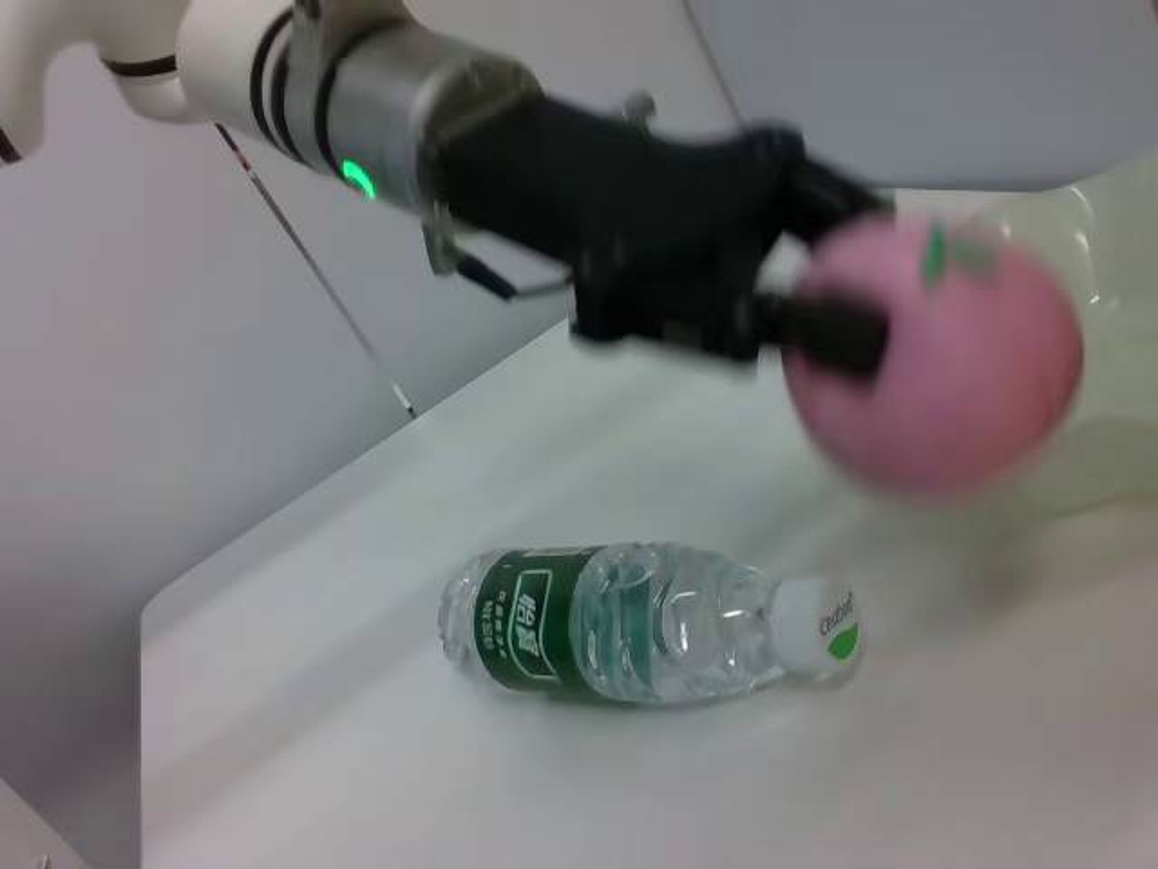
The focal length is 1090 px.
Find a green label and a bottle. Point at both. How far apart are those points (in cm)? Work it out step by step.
Green label: at (529, 587), depth ≈ 42.4 cm
Bottle: at (637, 623), depth ≈ 39.0 cm
Gap across the image ≈ 4.1 cm
Depth gap = 42.4 - 39.0 = 3.4 cm
Straight-line distance = √(gap across the image² + depth gap²) = √(4.1² + 3.4²) = 5.3 cm
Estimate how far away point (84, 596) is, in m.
0.808
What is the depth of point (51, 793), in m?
0.838
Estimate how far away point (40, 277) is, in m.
0.759
